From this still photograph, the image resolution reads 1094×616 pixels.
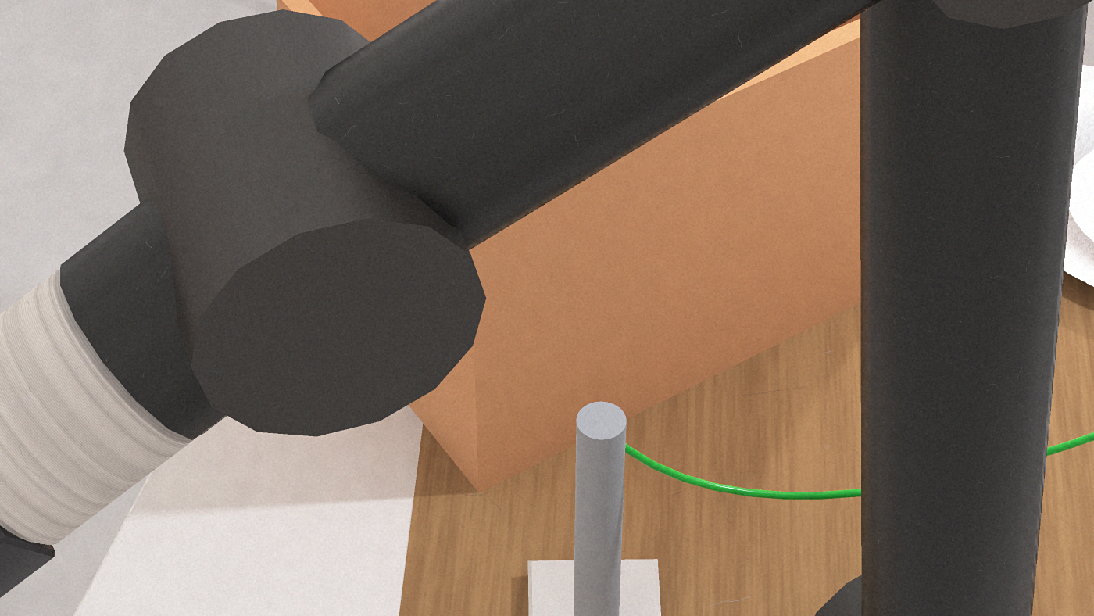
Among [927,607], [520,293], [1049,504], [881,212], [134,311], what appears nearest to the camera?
[134,311]

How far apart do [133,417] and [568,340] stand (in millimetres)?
554

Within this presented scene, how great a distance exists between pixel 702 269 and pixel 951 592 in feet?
1.283

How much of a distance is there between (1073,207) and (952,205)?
0.720 meters

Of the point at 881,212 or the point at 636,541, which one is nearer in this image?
the point at 881,212

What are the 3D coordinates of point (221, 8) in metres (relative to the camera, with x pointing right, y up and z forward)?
(-0.361, 0.333, 2.650)

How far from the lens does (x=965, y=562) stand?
94.4 cm

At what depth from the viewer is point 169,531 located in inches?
51.81

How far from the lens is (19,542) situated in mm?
773

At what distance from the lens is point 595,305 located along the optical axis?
128.3 centimetres

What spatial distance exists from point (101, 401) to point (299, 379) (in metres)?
0.062

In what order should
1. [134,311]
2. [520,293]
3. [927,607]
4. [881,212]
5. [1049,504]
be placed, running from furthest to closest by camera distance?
[1049,504], [520,293], [927,607], [881,212], [134,311]

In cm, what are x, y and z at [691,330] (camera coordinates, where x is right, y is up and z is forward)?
(8.2, -1.3, 135.1)

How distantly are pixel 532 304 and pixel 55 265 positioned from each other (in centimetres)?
122.5

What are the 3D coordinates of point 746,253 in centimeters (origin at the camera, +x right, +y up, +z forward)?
(11.1, 3.0, 133.3)

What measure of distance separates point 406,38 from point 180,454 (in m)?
0.660

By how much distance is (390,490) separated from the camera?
1.336 meters

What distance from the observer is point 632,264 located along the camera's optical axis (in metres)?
1.279

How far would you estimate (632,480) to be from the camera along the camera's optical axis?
1.340 metres

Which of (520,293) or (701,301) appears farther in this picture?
(701,301)

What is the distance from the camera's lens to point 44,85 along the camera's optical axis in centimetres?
256.2

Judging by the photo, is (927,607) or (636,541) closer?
(927,607)

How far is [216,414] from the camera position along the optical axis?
77.1 centimetres
